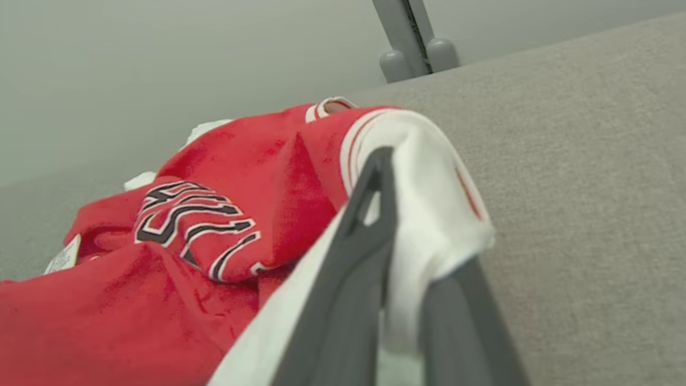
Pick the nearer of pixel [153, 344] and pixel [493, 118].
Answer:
Pretty sure it's pixel [153, 344].
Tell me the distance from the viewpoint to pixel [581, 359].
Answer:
7.6 inches from the camera.
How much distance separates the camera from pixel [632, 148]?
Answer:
About 9.8 inches from the camera.
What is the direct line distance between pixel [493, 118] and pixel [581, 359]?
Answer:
Best guess: 6.6 inches.
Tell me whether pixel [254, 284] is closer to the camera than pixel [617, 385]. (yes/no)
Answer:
no
